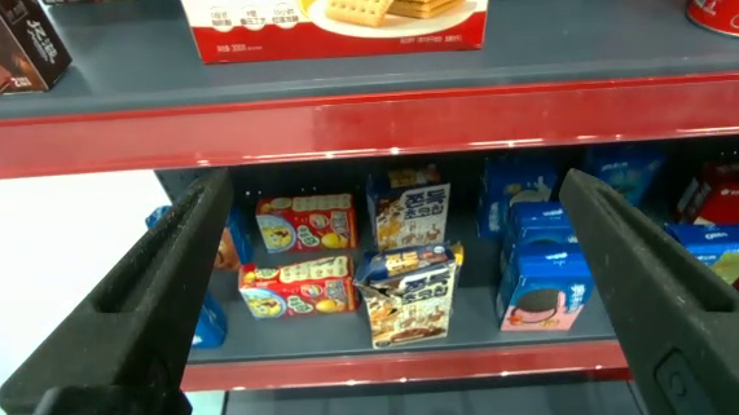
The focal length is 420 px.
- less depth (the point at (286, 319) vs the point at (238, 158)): The point at (238, 158)
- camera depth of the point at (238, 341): 64.9 cm
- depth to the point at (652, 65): 28.0 cm
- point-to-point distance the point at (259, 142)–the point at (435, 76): 13.0 cm
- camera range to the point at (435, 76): 28.9 cm
